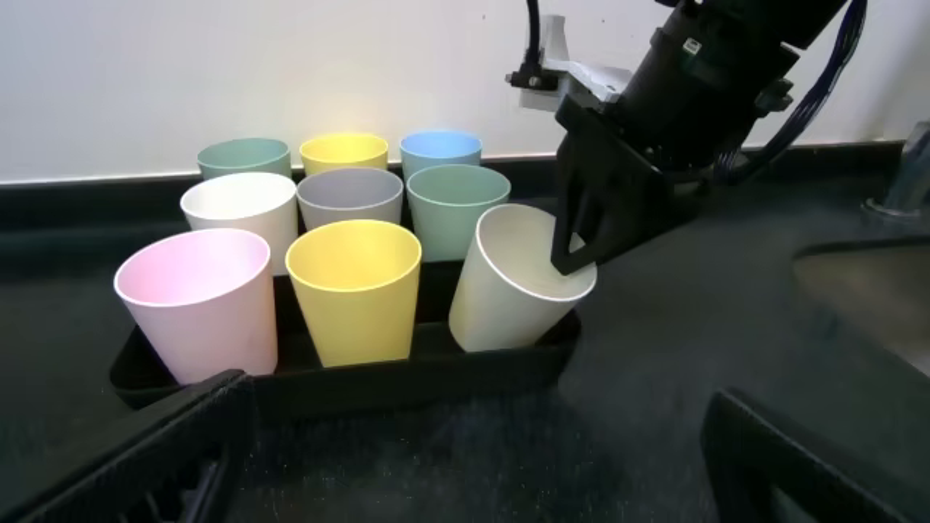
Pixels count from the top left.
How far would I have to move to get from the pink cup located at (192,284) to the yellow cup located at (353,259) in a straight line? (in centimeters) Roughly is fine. 10
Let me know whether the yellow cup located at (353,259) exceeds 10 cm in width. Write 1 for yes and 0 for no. 0
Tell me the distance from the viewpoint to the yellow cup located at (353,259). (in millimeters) 289
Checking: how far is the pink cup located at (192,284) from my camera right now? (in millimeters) 281
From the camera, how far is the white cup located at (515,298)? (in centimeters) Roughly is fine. 25
